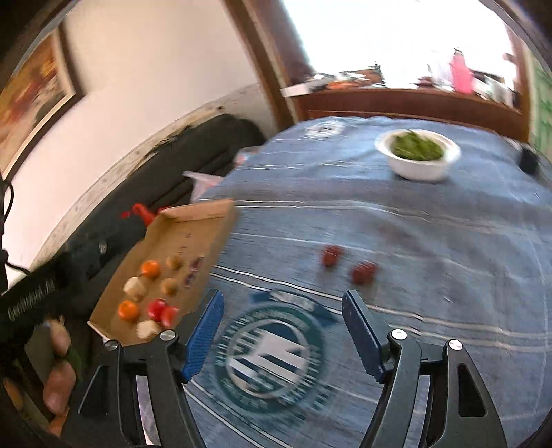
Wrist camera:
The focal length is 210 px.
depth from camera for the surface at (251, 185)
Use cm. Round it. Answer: approx. 42 cm
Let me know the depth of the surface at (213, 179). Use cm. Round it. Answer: approx. 94 cm
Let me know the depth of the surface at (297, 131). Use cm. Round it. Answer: approx. 62 cm
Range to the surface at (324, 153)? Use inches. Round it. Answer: approx. 18 in
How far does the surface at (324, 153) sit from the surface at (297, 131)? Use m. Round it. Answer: approx. 0.21 m
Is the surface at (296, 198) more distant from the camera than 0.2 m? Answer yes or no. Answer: yes
